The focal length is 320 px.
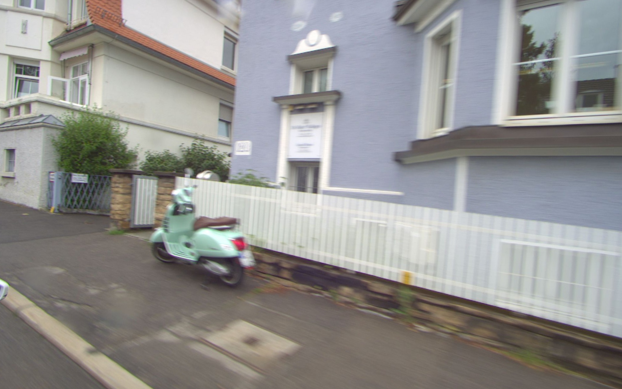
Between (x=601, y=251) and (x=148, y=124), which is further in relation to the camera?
(x=148, y=124)

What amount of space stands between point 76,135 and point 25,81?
5.54m

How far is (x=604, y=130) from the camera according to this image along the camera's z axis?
11.5 feet

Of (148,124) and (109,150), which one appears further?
(148,124)

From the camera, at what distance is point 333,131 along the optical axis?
6437mm

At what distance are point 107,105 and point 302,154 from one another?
8222 millimetres

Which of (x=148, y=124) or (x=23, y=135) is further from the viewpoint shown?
(x=148, y=124)

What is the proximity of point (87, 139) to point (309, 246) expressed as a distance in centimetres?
806

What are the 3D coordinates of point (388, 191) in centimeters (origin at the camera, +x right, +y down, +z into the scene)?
(139, -5, 579)

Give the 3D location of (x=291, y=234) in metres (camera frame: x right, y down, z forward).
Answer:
(-0.29, 0.56, 4.67)

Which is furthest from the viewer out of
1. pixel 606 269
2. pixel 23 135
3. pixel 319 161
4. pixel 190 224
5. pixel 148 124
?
pixel 148 124

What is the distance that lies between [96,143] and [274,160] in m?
5.77

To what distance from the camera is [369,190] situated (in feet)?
19.5

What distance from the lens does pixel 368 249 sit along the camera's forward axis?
4.04 metres

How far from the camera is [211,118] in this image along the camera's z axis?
14.8 metres

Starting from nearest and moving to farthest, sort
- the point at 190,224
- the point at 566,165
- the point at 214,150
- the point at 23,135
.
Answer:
1. the point at 566,165
2. the point at 190,224
3. the point at 23,135
4. the point at 214,150

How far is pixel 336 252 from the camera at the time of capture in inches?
182

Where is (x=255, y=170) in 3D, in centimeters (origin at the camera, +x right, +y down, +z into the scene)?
(-129, -53, 750)

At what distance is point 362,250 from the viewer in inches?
161

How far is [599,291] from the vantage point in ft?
11.7

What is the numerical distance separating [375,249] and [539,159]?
7.53 feet

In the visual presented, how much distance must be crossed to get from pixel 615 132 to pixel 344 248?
127 inches

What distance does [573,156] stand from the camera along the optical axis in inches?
143
